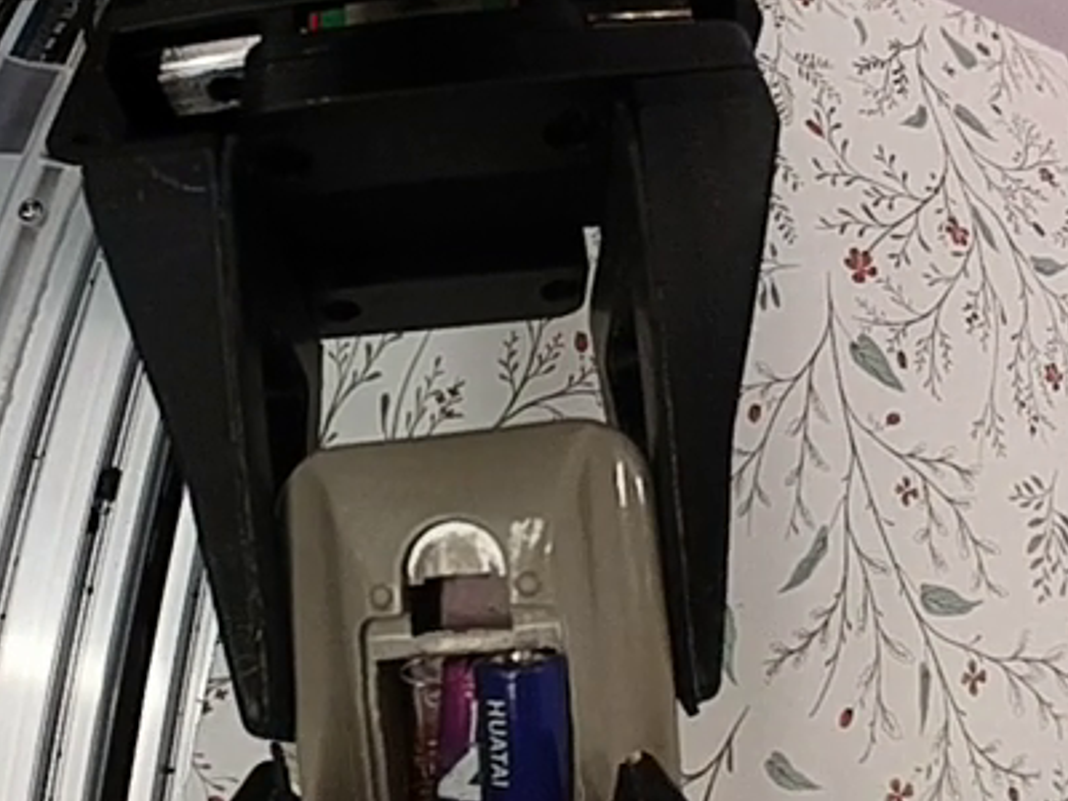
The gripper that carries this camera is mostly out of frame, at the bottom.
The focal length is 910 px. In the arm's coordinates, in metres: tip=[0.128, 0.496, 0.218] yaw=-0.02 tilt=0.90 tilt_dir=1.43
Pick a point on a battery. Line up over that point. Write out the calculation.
Battery: pixel (521, 690)
Going straight down, the gripper lands at: (451, 795)
Offset right in the image ≈ 0.008 m
Offset up in the image ≈ 0.012 m
Image right, in the arm's axes = (cos(yaw), sin(yaw)) = (cos(-0.02), sin(-0.02)) = (1.000, -0.020)
Image up, in the arm's axes = (-sin(yaw), cos(yaw)) = (0.020, 1.000)
Move = offset right × image right + offset up × image up = 0.008 × (1.000, -0.020) + 0.012 × (0.020, 1.000) = (0.008, 0.012) m
Target = tip + move = (0.128, 0.496) + (0.008, 0.012) = (0.136, 0.508) m
Distance to move = √(0.008² + 0.012²) = 0.014 m
Lined up already (within 0.02 m)? 0.014 < 0.02, so yes
